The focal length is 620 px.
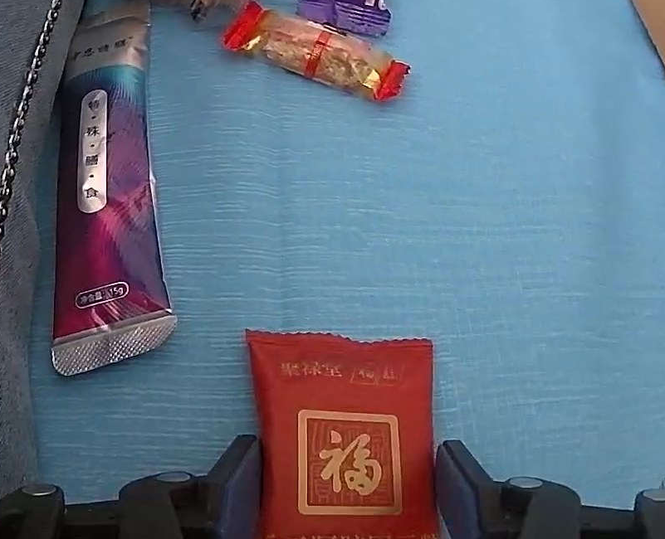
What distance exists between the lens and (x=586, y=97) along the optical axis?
26.3 cm

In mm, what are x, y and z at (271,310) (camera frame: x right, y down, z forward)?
(-19, 13, 189)

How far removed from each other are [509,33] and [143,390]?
22.4 centimetres

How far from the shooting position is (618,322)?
0.690ft

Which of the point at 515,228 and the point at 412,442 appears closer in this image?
the point at 412,442

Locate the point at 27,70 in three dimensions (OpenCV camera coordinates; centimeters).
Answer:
(-9.3, -6.2, 16.6)

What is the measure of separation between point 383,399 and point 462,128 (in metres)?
0.12

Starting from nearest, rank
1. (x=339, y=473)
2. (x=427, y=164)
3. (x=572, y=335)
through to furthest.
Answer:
(x=339, y=473)
(x=572, y=335)
(x=427, y=164)

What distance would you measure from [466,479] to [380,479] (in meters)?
0.03

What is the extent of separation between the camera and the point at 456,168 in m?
0.23

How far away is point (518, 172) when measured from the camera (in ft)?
0.76

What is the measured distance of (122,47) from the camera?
0.22 meters

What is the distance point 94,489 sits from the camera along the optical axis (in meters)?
0.15

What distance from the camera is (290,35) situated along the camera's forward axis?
0.738 ft

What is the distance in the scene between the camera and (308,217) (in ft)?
0.68

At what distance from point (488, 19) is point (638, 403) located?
0.18 metres

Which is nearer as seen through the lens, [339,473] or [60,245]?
[339,473]

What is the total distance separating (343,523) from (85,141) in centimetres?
14.9

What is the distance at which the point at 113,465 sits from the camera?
0.16 metres

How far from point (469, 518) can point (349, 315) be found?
0.10 meters

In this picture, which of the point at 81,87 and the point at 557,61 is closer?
the point at 81,87

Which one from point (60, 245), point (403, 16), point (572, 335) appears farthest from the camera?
point (403, 16)

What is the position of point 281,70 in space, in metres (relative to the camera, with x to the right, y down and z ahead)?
(-0.020, -0.078, 0.232)
